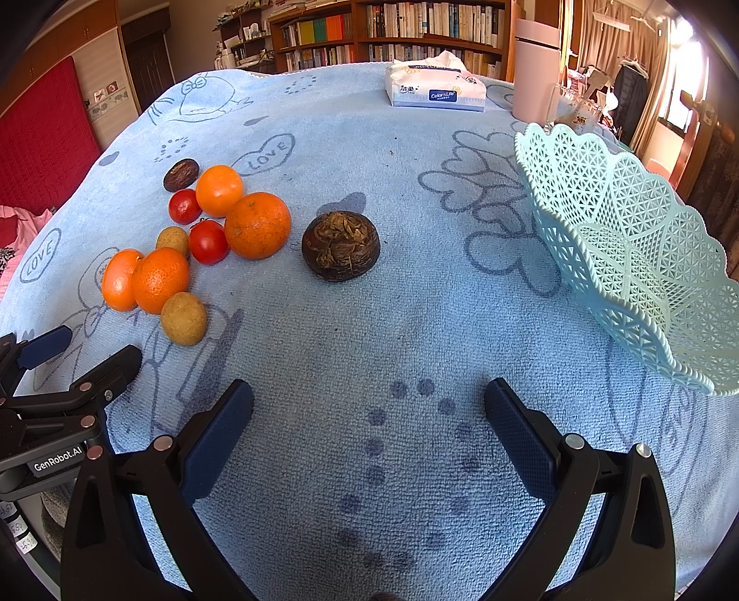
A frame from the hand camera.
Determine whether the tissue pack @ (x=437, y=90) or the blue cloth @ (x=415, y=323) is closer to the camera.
The blue cloth
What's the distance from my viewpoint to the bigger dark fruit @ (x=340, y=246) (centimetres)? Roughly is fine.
Roughly 13 centimetres
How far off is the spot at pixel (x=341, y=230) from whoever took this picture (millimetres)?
Roughly 134 millimetres
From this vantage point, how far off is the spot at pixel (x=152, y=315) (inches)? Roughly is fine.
Roughly 5 inches
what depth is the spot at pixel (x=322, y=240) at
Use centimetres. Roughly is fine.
Roughly 13 centimetres
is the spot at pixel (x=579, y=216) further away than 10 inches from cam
No
